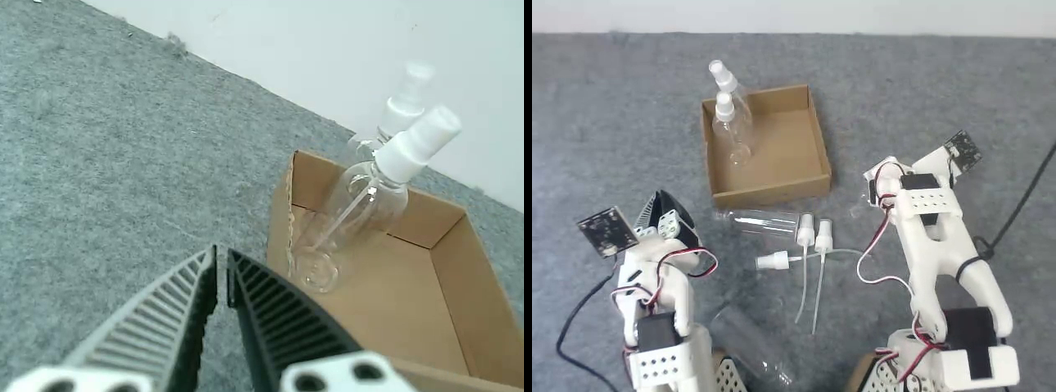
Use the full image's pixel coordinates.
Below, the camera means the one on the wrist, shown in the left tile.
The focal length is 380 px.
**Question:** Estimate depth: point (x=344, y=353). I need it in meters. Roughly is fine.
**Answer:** 0.09

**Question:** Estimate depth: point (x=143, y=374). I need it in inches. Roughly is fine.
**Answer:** 3

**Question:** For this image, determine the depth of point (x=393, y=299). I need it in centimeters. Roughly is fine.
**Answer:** 41

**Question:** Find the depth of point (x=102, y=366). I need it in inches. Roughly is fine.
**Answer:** 3

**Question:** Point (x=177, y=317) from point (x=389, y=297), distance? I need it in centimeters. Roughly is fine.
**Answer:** 36

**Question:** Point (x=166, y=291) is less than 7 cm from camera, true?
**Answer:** No.

